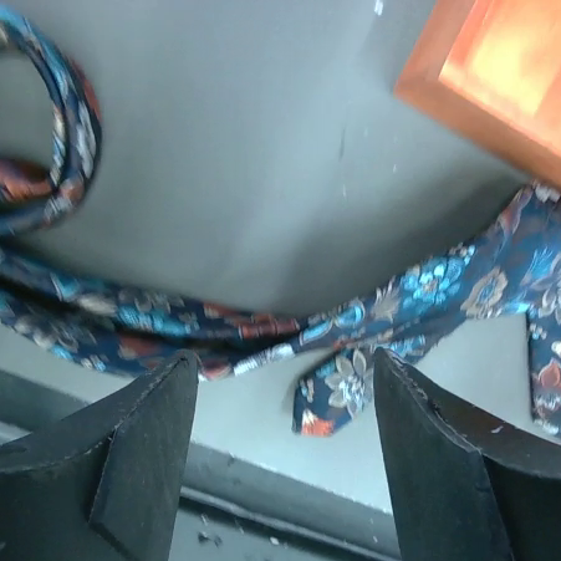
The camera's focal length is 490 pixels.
To find the orange compartment tray at (556, 86) in a copy of this photo flipped top-to-bottom, should you look on the right or left? Format: JSON

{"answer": "right"}

To bring the orange compartment tray at (556, 86) to the middle of the view, should the viewport pan right or left? Format: JSON

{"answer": "right"}

Is the long navy floral-print necktie at (554, 261) lost if only the right half of the frame is kept? Format: JSON

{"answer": "no"}

